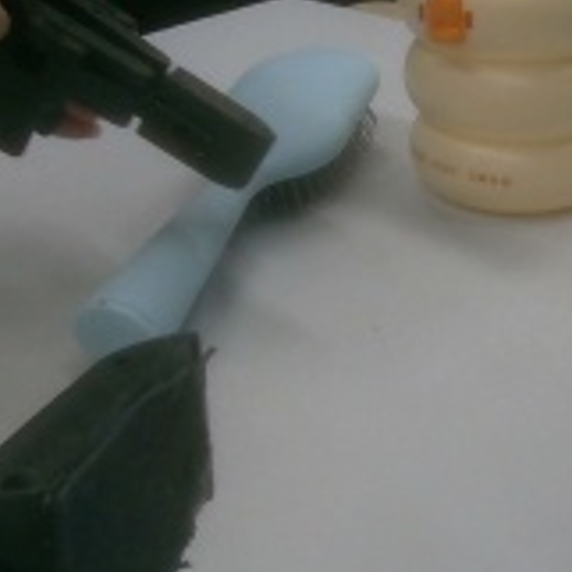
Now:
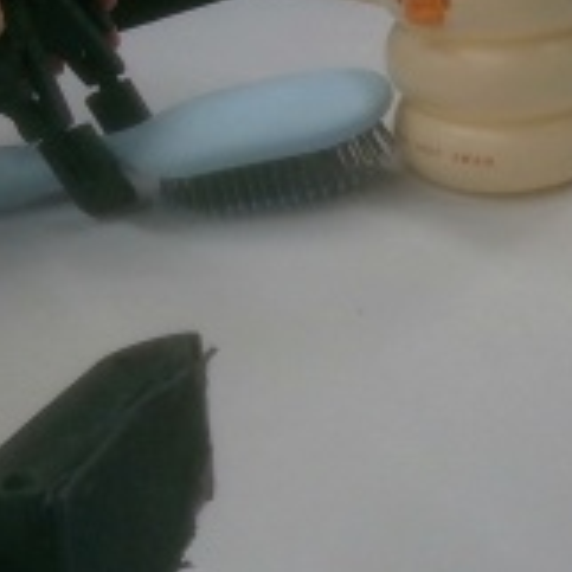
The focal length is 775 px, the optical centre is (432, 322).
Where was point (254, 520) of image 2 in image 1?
[266, 538]
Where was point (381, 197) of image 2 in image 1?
[396, 212]
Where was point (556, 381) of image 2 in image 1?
[570, 406]
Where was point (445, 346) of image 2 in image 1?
[460, 366]
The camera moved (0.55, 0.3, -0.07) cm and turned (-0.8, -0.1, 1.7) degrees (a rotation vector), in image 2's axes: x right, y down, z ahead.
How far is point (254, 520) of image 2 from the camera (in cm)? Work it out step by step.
Match in image 1: (266, 538)
Lens distortion: small
With the camera's turn undone = (266, 538) rotated by (0.8, 0.1, -1.7) degrees = (274, 531)
Shift in x = 274 - 254 = 20 px
Pixels from centre = 274 - 432 = -158 px
Depth = (focal length * move right - pixels from centre * move ahead) / shift = (775 * 0.55 - (-158) * (-0.07)) / 20 = (426.25 - 11.06) / 20 = 415.19 / 20 = 20.8 cm
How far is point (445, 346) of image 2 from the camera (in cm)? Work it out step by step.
Match in image 1: (460, 366)
Lens distortion: small
With the camera's turn undone = (460, 366) rotated by (0.8, 0.1, -1.7) degrees = (462, 354)
Shift in x = 462 - 445 = 17 px
Pixels from centre = 462 - 432 = 30 px
Depth = (focal length * move right - pixels from centre * move ahead) / shift = (775 * 0.55 - 30 * (-0.07)) / 17 = (426.25 - (-2.1)) / 17 = 428.35 / 17 = 25.2 cm
